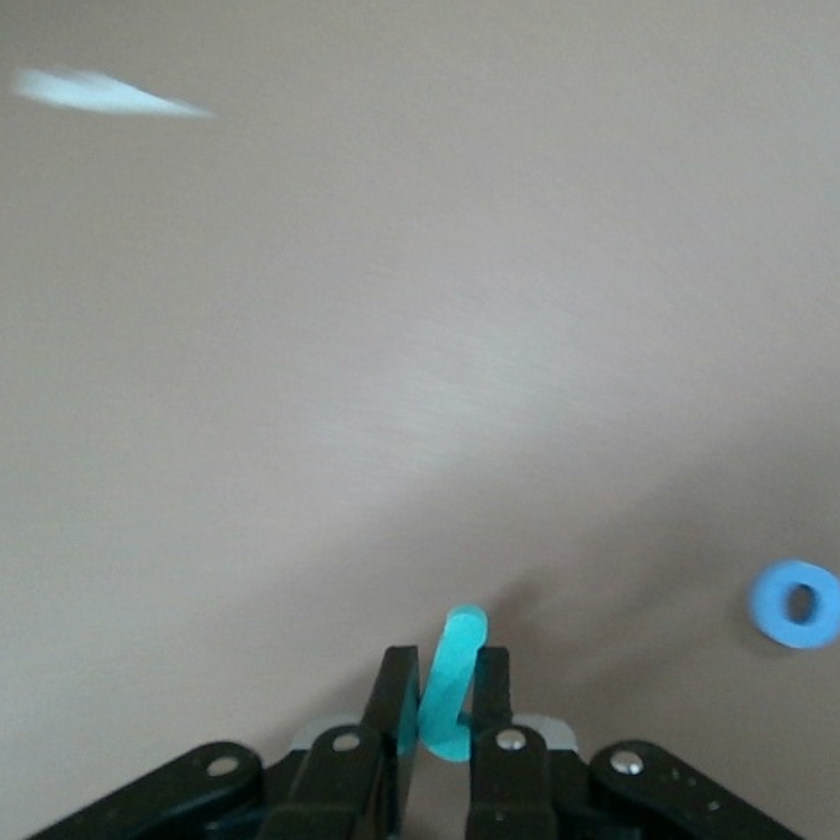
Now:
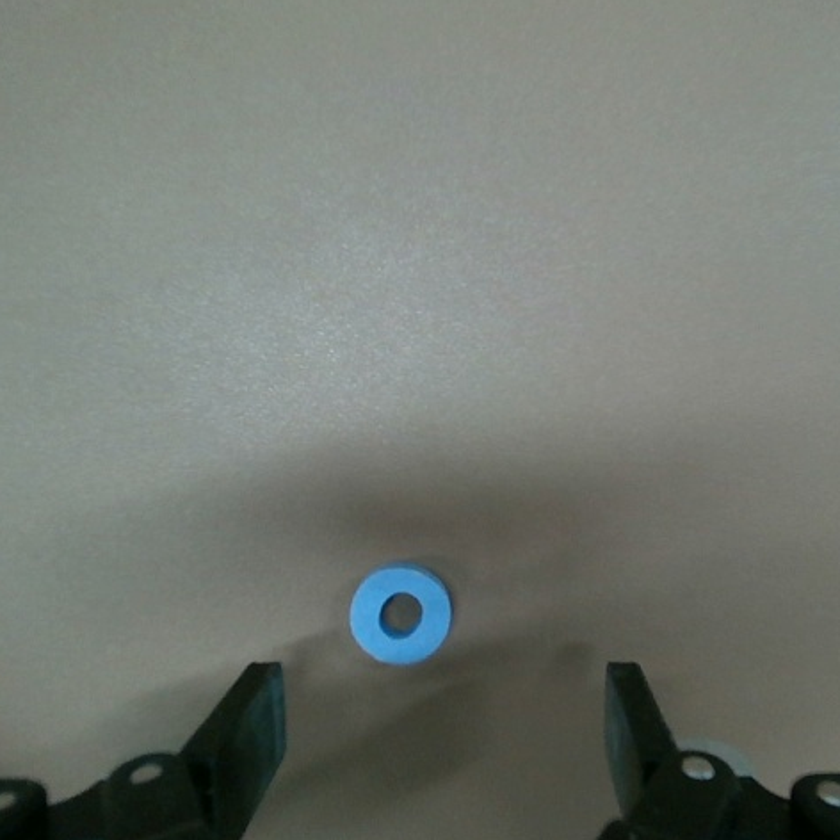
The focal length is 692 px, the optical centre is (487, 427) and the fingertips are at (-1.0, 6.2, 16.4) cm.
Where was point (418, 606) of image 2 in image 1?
[812, 595]
